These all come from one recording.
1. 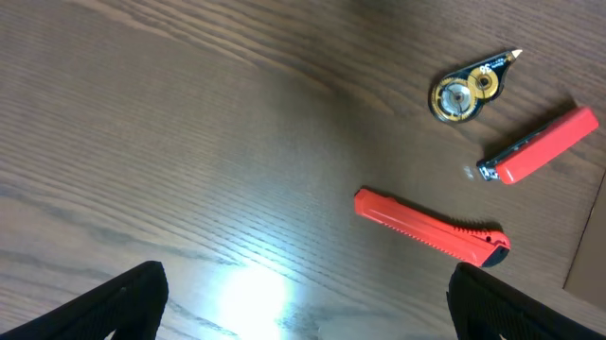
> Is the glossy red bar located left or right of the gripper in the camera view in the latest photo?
right
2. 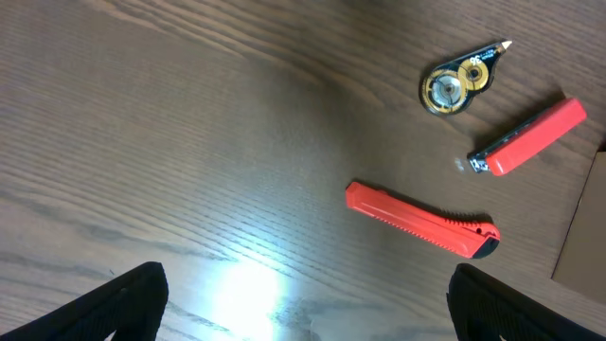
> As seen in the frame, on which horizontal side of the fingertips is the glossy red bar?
right
